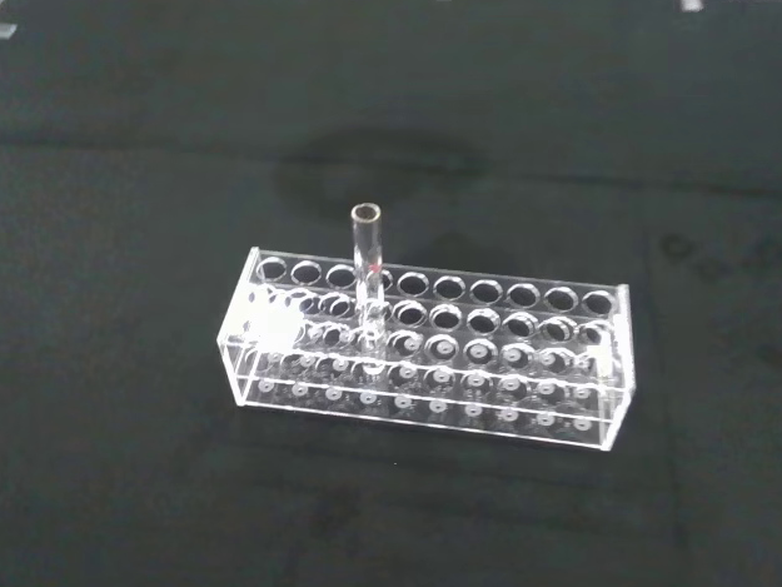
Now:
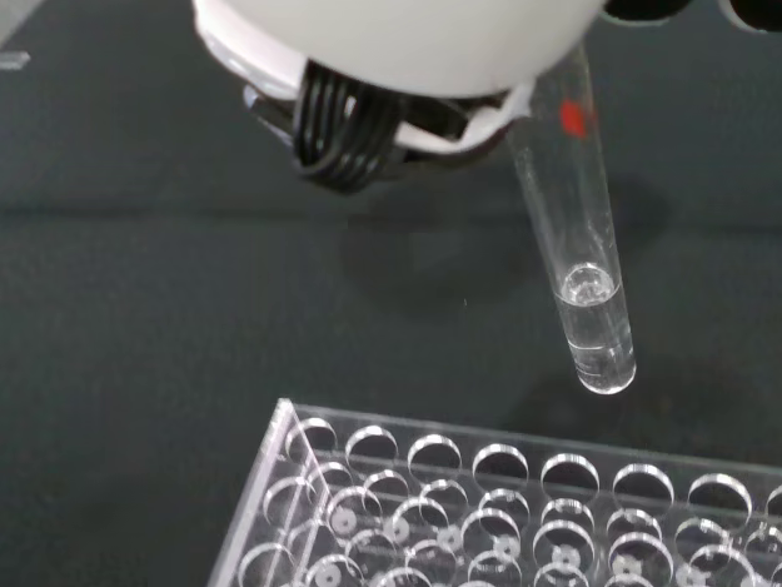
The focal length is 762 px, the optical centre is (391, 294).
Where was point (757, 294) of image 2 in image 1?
[534, 211]
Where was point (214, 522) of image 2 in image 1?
[200, 333]
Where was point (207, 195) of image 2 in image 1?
[175, 138]
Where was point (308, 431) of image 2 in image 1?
[266, 265]
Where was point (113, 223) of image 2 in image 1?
[106, 154]
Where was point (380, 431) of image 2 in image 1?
[311, 263]
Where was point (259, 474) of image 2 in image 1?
[243, 282]
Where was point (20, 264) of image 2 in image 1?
[38, 180]
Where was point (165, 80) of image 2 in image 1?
[134, 53]
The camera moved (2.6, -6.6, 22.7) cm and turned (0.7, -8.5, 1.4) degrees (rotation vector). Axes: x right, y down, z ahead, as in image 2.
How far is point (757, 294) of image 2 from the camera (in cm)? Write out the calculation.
Match in image 1: (534, 211)
Lens distortion: small
Corrected for the turn = (534, 211) rotated by (-0.7, 8.5, -1.4) degrees = (653, 212)
Shift in x = 653 − 757 = -104 px
Pixels from centre = 653 − 391 = 262 px
Depth = (focal length × move right − pixels from centre × move ahead) / shift = (762 × 2.6 − 262 × 22.7) / (-104) = (1981.2 − 5947.4) / (-104) = -3966.2 / (-104) = 38.1 cm
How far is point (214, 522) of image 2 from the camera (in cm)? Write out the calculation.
Match in image 1: (200, 333)
Lens distortion: small
Corrected for the turn = (200, 333) rotated by (-0.7, 8.5, -1.4) degrees = (318, 344)
Shift in y = 344 − 522 = -178 px
Pixels from centre = 344 − 294 = 50 px
Depth = (focal length × move down − pixels from centre × move ahead) / shift = (762 × (-6.6) − 50 × 22.7) / (-178) = (-5029.2 − 1135) / (-178) = -6164.2 / (-178) = 34.6 cm
